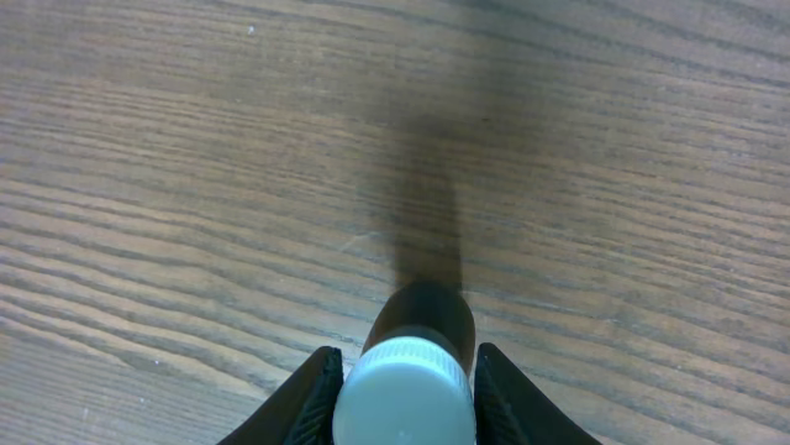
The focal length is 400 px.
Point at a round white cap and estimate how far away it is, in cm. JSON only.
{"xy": [404, 406], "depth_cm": 6.9}
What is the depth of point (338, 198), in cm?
20.1
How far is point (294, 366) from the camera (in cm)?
19.5
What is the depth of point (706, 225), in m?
0.18
